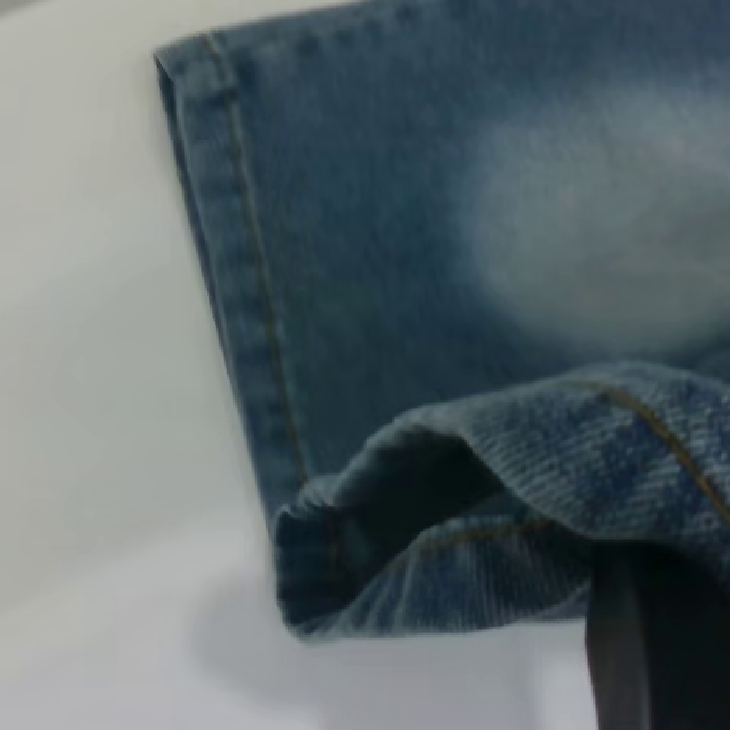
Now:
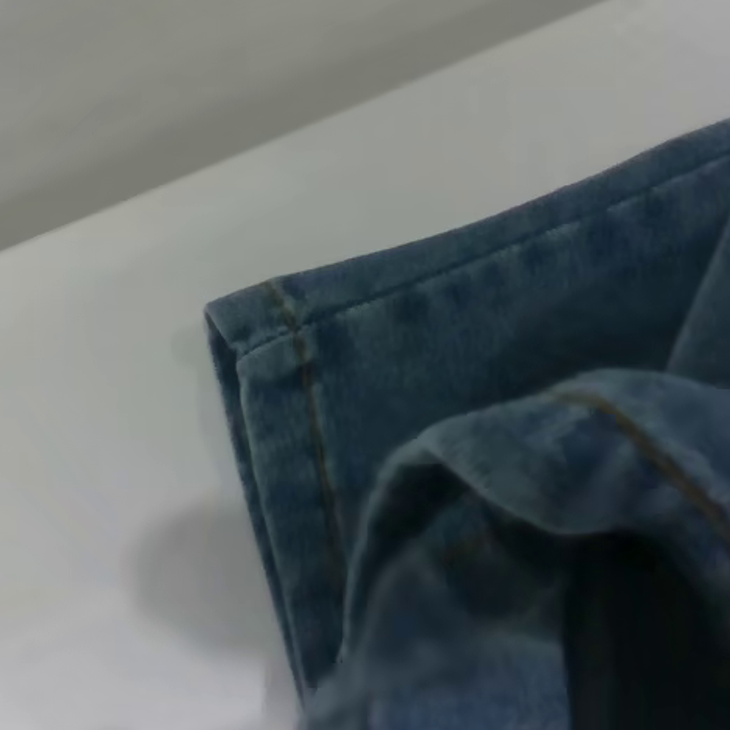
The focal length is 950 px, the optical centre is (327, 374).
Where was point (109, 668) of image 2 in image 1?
[112, 318]
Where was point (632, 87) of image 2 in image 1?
out of view
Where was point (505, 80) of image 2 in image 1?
out of view
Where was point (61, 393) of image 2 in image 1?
[80, 132]
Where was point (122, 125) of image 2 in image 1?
out of view
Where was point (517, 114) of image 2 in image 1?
out of view
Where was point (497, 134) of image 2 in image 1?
out of view
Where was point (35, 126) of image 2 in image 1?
out of view
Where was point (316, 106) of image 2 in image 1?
out of view
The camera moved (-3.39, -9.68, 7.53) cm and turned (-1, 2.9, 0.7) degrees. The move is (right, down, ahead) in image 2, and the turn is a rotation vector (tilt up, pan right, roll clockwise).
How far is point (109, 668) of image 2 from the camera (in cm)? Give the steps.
In image 1: (112, 318)
Lens distortion: small
Without the rotation = (112, 318) rotated by (1, -2.9, -0.7) degrees = (60, 303)
Disparity in y = 303 − 668 = -365 px
Pixels from centre = 303 − 374 = -71 px
Depth = (focal length × move down − pixels from centre × move ahead) ÷ disparity = (950 × (-9.68) − (-71) × 7.53) ÷ (-365) = (-9196 − (-534.63)) ÷ (-365) = -8661.37 ÷ (-365) = 23.7 cm
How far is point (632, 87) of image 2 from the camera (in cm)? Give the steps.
In image 1: out of view, so can't triangulate
Depth ≈ 30.4 cm
